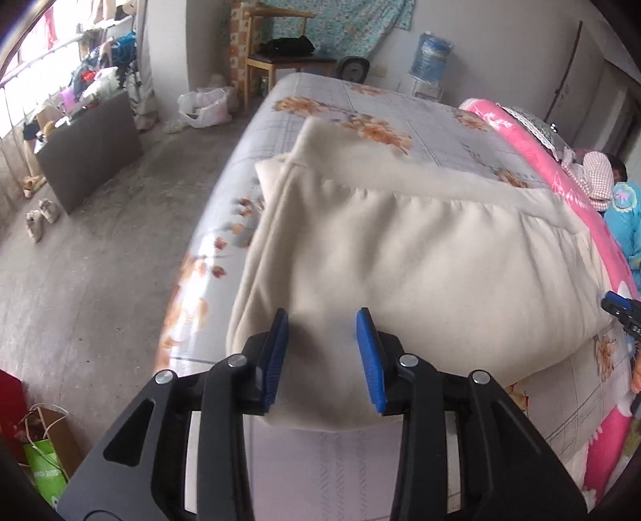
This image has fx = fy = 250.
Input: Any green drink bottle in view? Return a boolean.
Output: false
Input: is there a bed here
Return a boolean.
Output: true
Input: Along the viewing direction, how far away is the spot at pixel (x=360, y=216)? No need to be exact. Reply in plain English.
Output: From the lens, the spot at pixel (x=360, y=216) is about 158 mm away.
